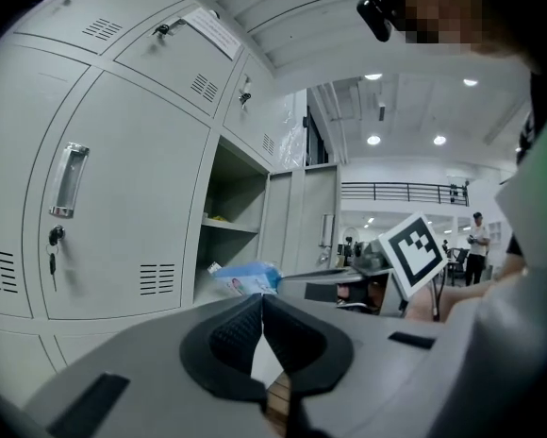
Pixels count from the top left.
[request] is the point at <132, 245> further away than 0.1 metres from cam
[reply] Yes
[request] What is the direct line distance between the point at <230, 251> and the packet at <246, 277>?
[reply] Roughly 0.486 metres in a straight line.
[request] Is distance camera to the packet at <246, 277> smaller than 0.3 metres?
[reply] Yes
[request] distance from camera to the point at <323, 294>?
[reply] Somewhere near 0.140 metres.
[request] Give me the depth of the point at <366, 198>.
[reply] 5.518 metres.
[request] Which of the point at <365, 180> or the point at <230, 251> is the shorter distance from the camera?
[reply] Going with the point at <230, 251>.
